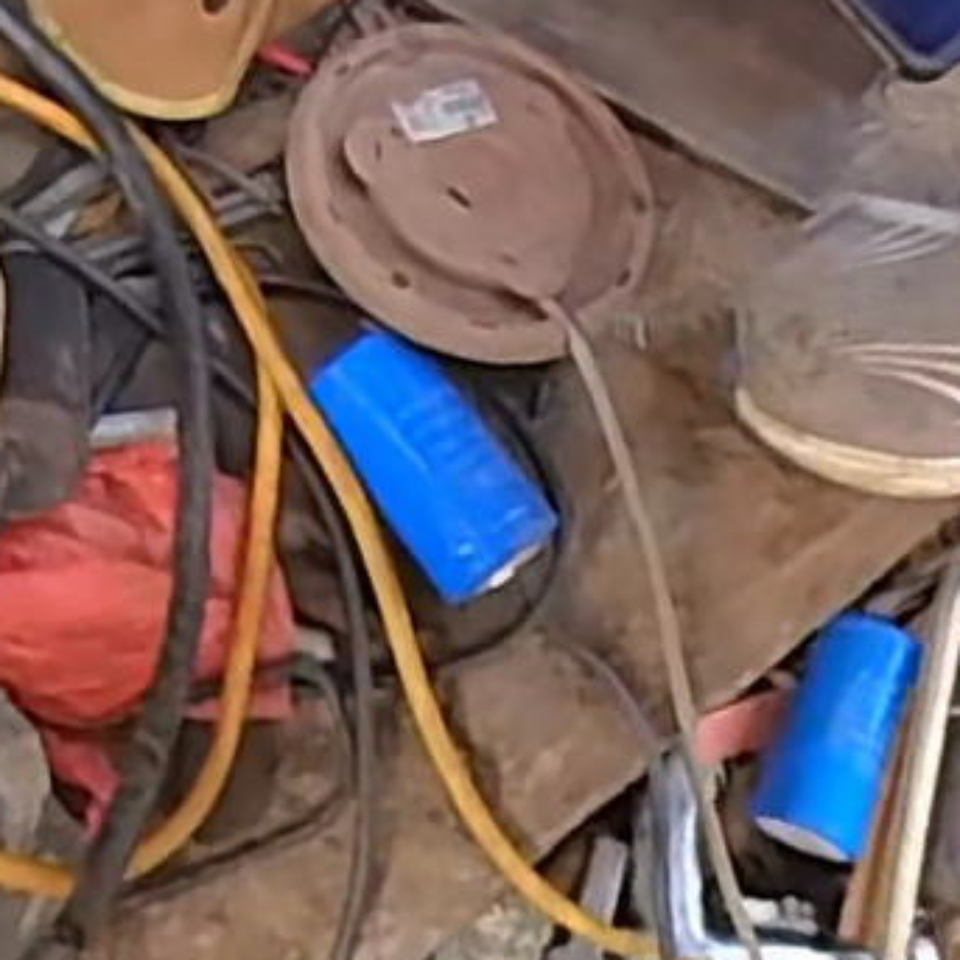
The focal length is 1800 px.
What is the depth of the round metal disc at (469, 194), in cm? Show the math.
Edge pixels: (287, 194), (653, 194)
Real size ≈ 14.0 cm
Apparent size = 653 − 287 = 366 px
Distance = focal length × real size / apparent size = 1800 × 14.0 / 366 = 68.9 cm
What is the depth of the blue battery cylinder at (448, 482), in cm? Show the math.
Edge pixels: (336, 352), (516, 574)
Real size ≈ 10.6 cm
Apparent size = √((516 − 336)² + (574 − 352)²) = 286 px
Distance = focal length × real size / apparent size = 1800 × 10.6 / 286 = 66.7 cm
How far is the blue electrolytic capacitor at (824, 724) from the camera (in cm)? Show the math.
Edge pixels: (865, 613), (801, 853)
Real size ≈ 10.9 cm
Apparent size = √((865 − 801)² + (853 − 613)²) = 248 px
Distance = focal length × real size / apparent size = 1800 × 10.9 / 248 = 79.1 cm
